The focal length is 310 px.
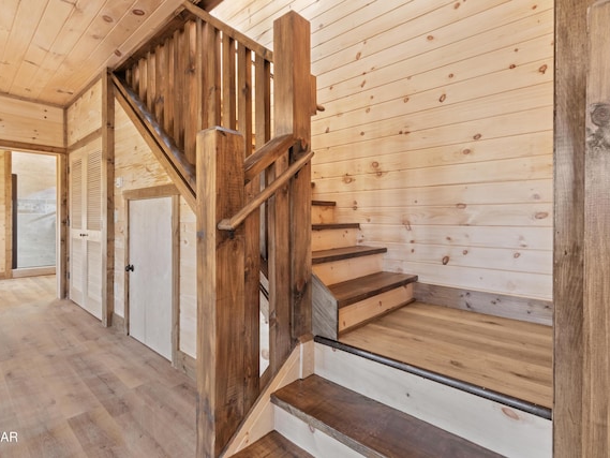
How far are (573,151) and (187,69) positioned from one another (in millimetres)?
2246

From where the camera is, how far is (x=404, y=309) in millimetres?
2086

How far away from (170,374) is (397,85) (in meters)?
2.88

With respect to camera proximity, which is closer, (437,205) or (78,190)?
(437,205)

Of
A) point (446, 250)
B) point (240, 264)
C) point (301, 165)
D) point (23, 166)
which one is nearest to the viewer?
point (240, 264)

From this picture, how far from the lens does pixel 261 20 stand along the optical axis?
3.46m

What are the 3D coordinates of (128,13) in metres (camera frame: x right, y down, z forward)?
(-1.43, -1.75, 2.59)

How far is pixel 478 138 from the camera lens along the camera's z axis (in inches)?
78.4

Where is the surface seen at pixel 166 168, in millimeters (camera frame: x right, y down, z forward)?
(-1016, -442, 2351)

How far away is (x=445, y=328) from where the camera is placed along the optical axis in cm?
173

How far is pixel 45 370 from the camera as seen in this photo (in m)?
2.62

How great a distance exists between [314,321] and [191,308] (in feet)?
4.31

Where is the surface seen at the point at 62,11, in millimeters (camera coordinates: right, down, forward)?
(-1940, -1745, 2581)

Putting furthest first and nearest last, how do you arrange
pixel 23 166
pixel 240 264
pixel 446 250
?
pixel 23 166
pixel 446 250
pixel 240 264

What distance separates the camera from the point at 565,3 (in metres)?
0.75

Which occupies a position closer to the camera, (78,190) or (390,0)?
(390,0)

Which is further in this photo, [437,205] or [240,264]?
[437,205]

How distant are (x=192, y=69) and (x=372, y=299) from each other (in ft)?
6.34

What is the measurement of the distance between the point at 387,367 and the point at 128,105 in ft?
10.5

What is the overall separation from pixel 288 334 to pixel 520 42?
2.13 m

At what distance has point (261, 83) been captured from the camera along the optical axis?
6.06ft

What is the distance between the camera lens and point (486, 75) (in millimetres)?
1949

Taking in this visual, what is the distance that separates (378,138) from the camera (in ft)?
8.25
